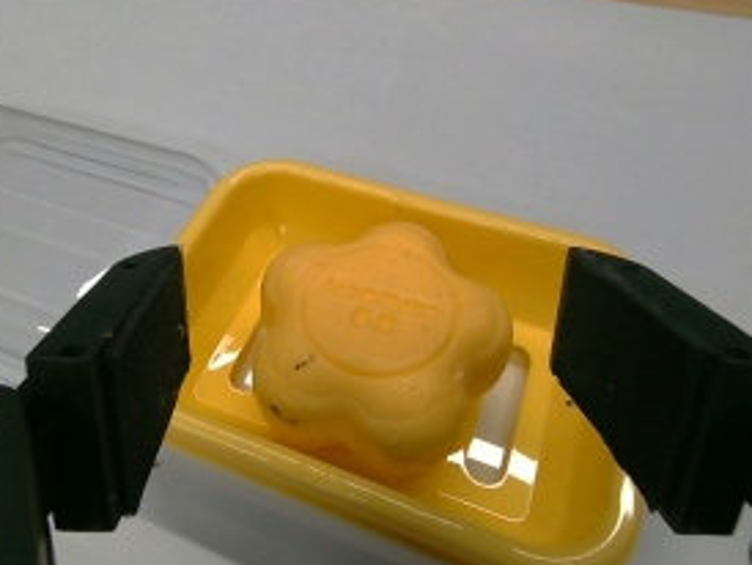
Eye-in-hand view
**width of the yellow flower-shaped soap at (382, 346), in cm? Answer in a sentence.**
To fit around the yellow flower-shaped soap at (382, 346), the fingers should spread 5.8 centimetres.

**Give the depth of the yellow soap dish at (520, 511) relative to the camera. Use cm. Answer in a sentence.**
From where the picture was taken, the yellow soap dish at (520, 511) is about 14.9 centimetres away.

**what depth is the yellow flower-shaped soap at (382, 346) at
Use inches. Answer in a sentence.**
The yellow flower-shaped soap at (382, 346) has a depth from the camera of 5.3 inches.

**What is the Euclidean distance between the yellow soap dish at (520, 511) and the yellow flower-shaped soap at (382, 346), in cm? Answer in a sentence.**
The direct distance between the yellow soap dish at (520, 511) and the yellow flower-shaped soap at (382, 346) works out to 5.8 centimetres.

